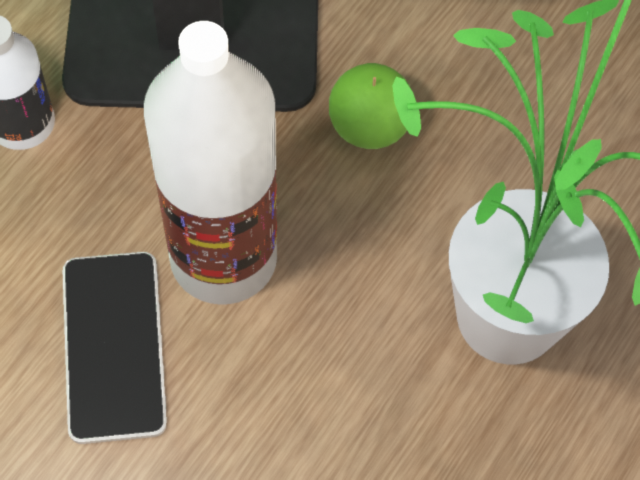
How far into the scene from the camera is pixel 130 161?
118.5 centimetres

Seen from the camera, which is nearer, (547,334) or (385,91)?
(547,334)

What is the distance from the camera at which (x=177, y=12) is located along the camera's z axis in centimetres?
117.1

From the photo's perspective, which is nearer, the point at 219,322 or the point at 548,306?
the point at 548,306

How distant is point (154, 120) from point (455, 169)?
0.348 meters

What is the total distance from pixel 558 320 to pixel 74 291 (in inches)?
15.17

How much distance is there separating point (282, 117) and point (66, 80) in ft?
0.619

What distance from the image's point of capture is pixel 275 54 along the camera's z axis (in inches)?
48.15

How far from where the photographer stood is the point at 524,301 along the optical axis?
3.346ft

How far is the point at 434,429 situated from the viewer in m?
1.088

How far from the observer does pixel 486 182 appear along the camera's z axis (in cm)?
118.3

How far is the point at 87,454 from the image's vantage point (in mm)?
1073

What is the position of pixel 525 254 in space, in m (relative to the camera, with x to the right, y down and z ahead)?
(0.150, 0.011, 1.024)

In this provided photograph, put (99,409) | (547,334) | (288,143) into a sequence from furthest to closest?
(288,143)
(99,409)
(547,334)

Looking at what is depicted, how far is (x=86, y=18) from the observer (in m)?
1.235

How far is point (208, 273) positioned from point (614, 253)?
0.339 m

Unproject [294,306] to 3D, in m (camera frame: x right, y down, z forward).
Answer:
(-0.021, 0.054, 1.130)
